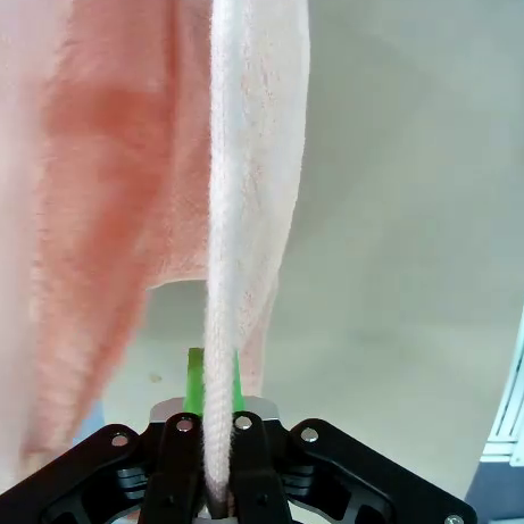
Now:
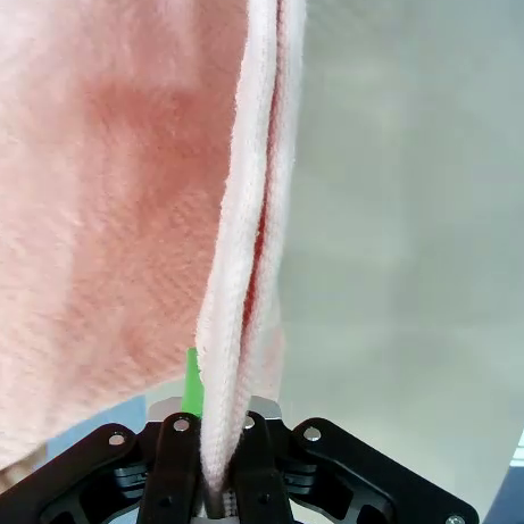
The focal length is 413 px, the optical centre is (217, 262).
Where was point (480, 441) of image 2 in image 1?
[447, 438]
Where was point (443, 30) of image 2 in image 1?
[401, 18]
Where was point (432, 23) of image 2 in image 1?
[389, 12]
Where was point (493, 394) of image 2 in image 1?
[459, 390]
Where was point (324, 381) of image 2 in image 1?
[282, 379]
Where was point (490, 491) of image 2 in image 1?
[462, 488]
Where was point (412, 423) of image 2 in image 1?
[375, 420]
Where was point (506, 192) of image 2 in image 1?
[466, 182]
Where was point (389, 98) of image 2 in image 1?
[343, 88]
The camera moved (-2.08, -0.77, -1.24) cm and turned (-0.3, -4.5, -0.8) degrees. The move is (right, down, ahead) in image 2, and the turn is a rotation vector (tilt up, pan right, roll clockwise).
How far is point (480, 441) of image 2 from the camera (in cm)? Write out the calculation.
Match in image 1: (447, 438)
Lens distortion: too large to triangulate
Depth by eye ≈ 46.2 cm
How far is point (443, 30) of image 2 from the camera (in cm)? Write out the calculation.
Match in image 1: (401, 18)
Lens distortion: too large to triangulate
Depth by eye ≈ 39.0 cm
